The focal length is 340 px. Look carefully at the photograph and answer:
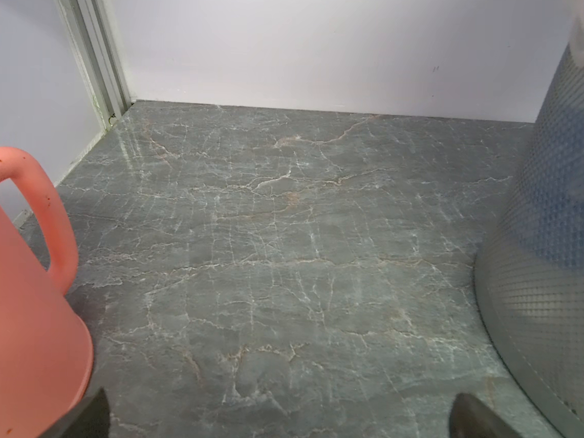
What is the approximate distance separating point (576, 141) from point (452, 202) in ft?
0.498

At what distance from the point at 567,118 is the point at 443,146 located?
210 millimetres

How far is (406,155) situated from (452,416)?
0.943 feet

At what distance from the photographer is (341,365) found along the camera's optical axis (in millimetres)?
202

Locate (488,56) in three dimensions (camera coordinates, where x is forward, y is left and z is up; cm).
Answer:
(38.8, -20.9, 16.4)

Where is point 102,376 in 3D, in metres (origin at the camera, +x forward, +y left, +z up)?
(0.191, 0.110, -0.085)

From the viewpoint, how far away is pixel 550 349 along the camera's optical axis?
17.5 cm

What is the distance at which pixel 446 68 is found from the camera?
0.398m

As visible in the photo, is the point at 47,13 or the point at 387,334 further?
the point at 47,13

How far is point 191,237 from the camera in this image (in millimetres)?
268

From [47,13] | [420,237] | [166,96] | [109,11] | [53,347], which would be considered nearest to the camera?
[53,347]

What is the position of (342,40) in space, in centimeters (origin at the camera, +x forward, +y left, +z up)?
(38.9, -5.5, 18.5)

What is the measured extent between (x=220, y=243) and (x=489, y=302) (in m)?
0.183

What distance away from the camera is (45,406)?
0.158 m

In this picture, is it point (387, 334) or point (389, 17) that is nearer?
point (387, 334)

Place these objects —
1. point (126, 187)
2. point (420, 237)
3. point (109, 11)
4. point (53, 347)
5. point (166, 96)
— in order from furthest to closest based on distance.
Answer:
1. point (166, 96)
2. point (109, 11)
3. point (126, 187)
4. point (420, 237)
5. point (53, 347)

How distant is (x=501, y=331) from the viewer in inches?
8.14

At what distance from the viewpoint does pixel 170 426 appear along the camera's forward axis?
175mm

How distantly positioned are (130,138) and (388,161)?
0.901 ft

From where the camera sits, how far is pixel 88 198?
29.8 centimetres

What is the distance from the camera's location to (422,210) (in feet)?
0.977

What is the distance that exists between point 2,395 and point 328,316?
16.9cm

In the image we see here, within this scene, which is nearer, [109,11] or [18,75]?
[18,75]
